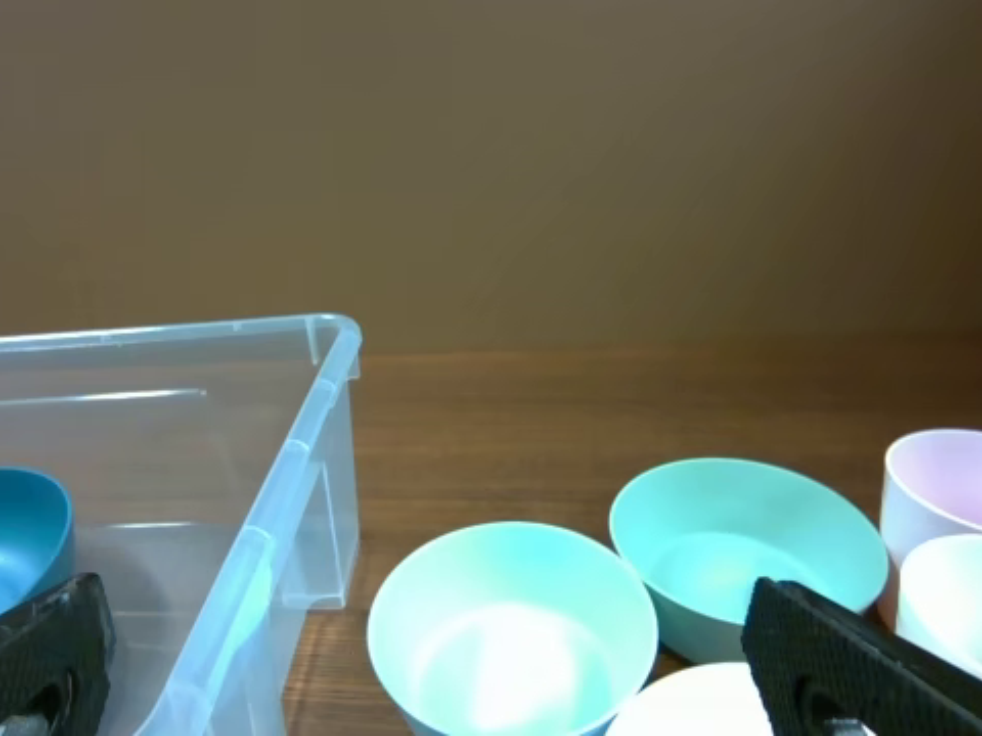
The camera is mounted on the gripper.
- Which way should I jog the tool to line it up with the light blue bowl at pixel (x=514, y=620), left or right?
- Right
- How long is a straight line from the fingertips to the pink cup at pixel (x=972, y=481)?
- 322 millimeters
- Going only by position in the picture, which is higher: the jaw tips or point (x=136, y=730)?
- The jaw tips
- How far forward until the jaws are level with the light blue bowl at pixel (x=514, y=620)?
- 173 millimeters
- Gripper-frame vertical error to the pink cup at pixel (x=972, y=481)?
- 104 millimeters down
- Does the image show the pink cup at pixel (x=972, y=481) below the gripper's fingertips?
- No
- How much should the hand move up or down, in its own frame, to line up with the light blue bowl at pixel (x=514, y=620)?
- 178 millimeters down
